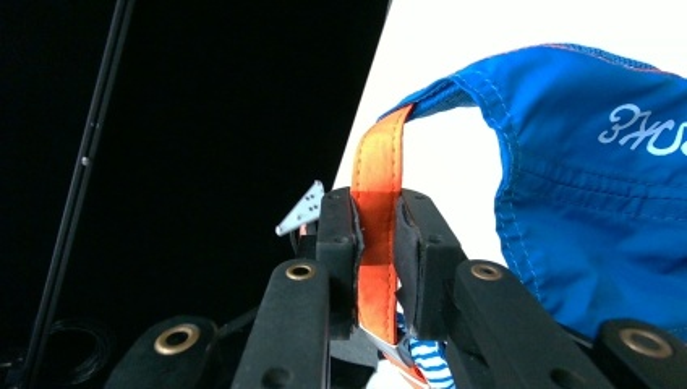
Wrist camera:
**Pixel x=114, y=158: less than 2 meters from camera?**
yes

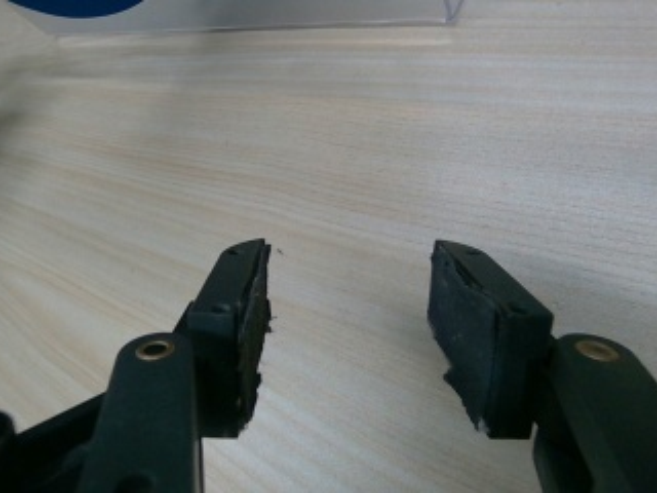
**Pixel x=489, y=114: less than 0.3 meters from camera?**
yes

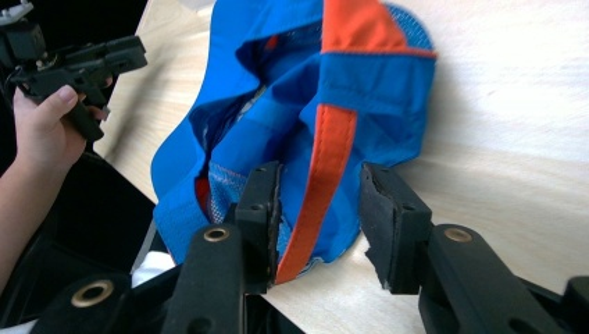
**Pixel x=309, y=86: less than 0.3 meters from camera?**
yes

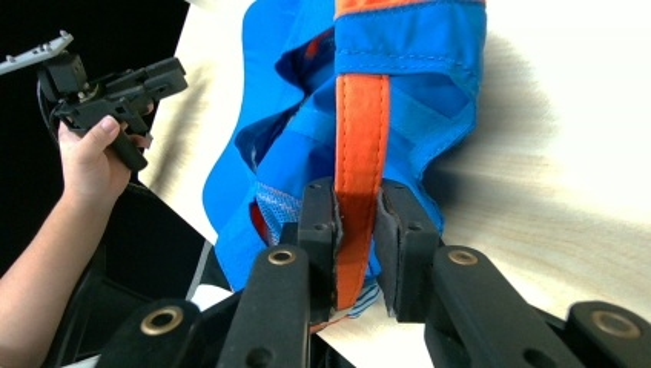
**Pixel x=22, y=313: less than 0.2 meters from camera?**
no

